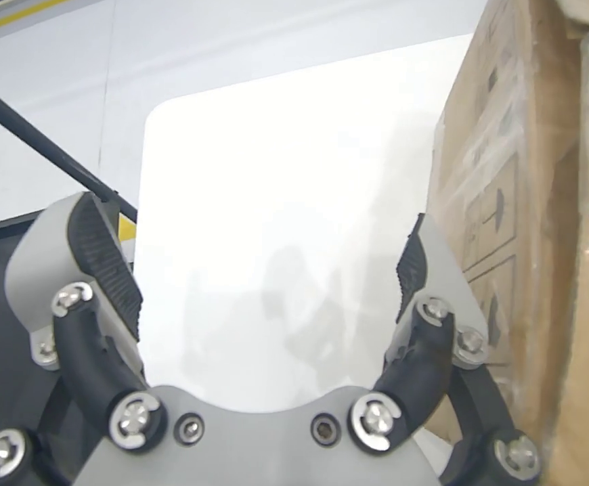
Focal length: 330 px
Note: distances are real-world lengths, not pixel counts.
The segment joining the point at (391, 21) and the point at (349, 242) has a length of 129.9 cm.
A straight line from the point at (261, 252) to the point at (202, 210) would be 7.1 cm long.
The distance of the point at (458, 55) from the point at (9, 373) is about 75.7 cm.
Comparing the point at (130, 64) with the point at (9, 373), the object at greater depth is the point at (130, 64).
